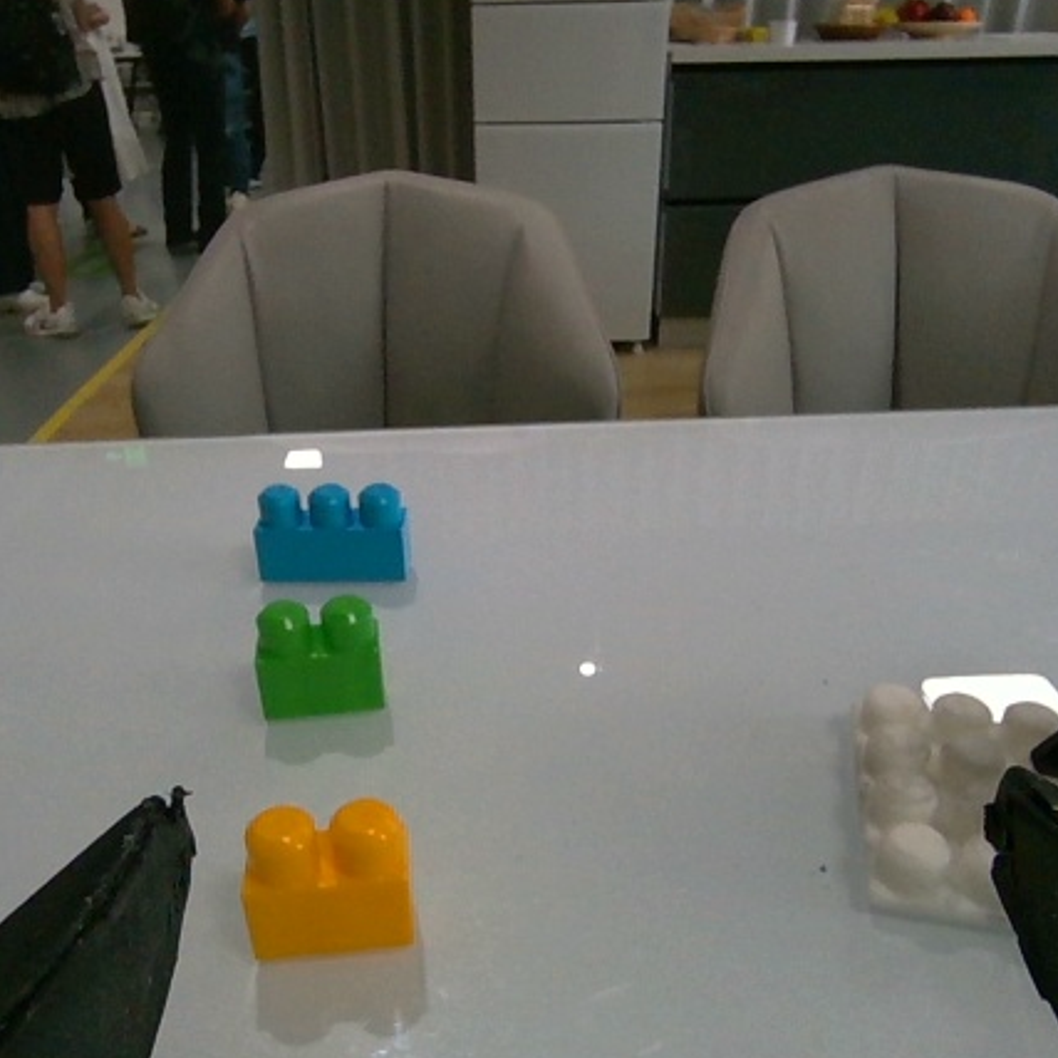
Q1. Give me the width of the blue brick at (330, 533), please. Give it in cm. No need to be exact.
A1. Around 6 cm

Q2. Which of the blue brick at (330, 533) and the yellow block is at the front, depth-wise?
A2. The yellow block

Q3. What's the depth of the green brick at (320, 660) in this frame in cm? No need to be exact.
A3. Around 50 cm

